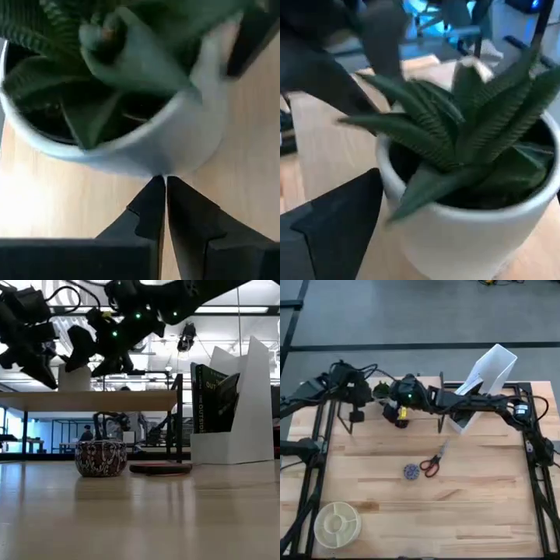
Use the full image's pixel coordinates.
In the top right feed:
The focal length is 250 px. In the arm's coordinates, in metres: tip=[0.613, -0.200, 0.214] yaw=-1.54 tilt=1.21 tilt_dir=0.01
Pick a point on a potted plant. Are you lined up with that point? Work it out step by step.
Potted plant: at (466, 175)
Spot straight below the gripper: (477, 183)
Error right in the picture ~ -0.007 m
Error up in the picture ~ -0.014 m, ignoring height (the point only appears above the landing spot because of the viewpoint)
Picture right, in the arm's axes = (cos(yaw), sin(yaw)) = (cos(-1.54), sin(-1.54)) = (0.031, -1.000)
Picture up, in the arm's axes = (-sin(yaw), cos(yaw)) = (1.000, 0.031)
Move = error right * picture right + error up * picture up = -0.007 * (0.031, -1.000) + (-0.014) * (1.000, 0.031) = (-0.014, 0.007) m
Goal = tip + move = (0.613, -0.200) + (-0.014, 0.007) = (0.599, -0.193) m
Length of the move = sqrt((-0.014)**2 + 0.007**2) = 0.016 m
Lined up (within 0.02 m)? 0.016 < 0.02, so yes
